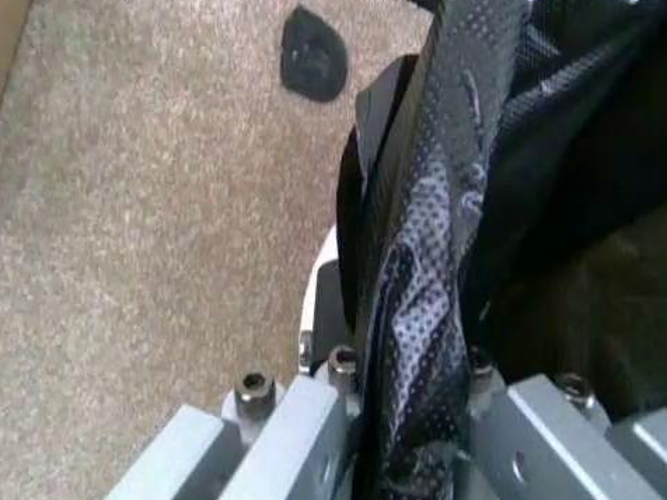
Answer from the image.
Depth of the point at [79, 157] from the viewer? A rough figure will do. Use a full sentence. The distance from the camera to the point at [79, 157] is 31 cm.
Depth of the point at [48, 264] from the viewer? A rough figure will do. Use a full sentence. The distance from the camera to the point at [48, 264] is 29 cm.
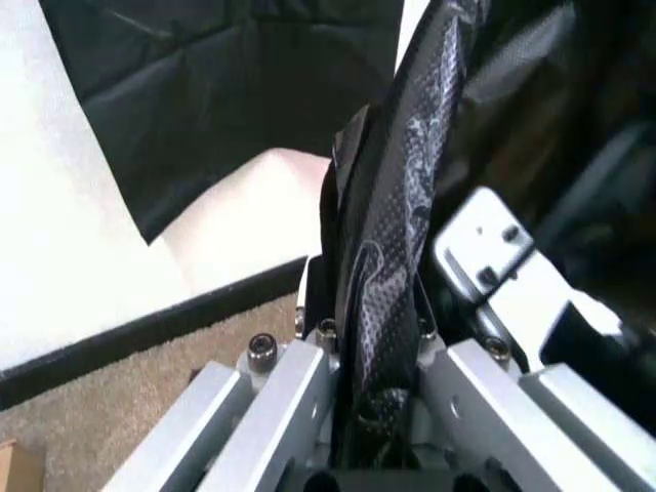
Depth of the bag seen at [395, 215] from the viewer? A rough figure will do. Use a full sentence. The distance from the camera to the bag seen at [395, 215] is 9 cm.
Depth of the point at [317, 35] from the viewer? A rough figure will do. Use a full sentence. The distance from the camera to the point at [317, 35] is 31 cm.
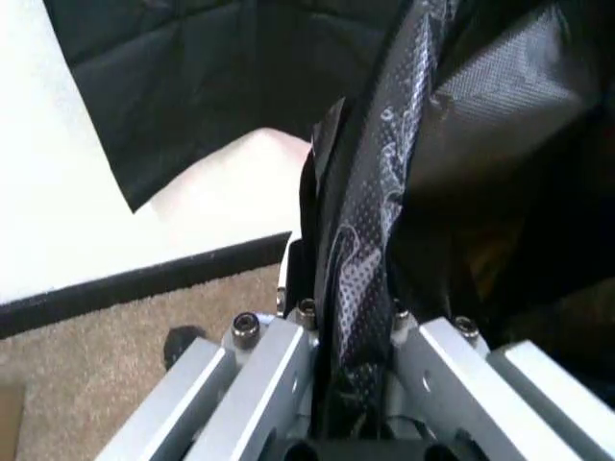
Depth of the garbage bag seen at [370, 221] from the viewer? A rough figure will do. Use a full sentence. The distance from the camera to the garbage bag seen at [370, 221] is 9 cm.
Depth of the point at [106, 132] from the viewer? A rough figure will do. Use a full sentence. The distance from the camera to the point at [106, 132] is 25 cm.
